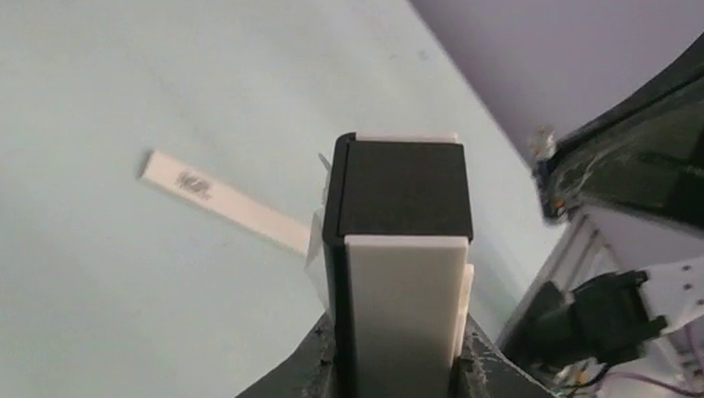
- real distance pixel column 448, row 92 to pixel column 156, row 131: 0.428 metres
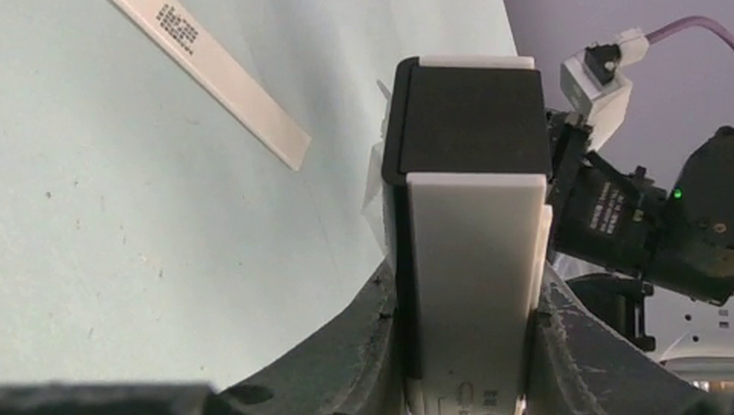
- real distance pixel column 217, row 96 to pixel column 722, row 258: 0.291 metres
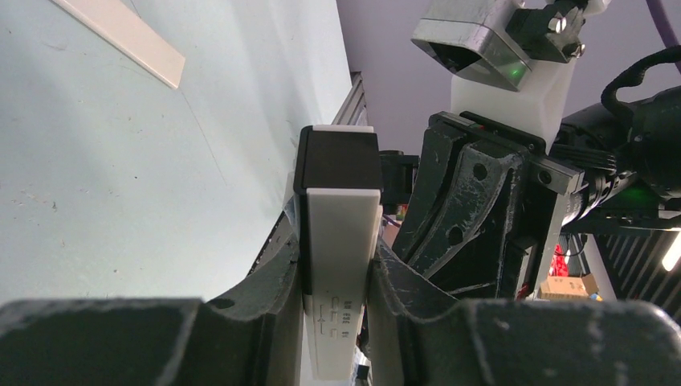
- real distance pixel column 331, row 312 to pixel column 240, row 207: 0.245 metres
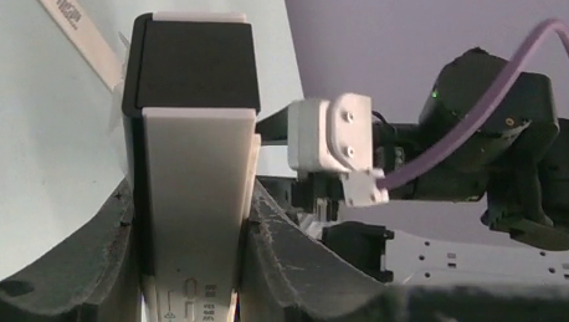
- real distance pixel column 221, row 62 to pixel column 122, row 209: 0.040 metres
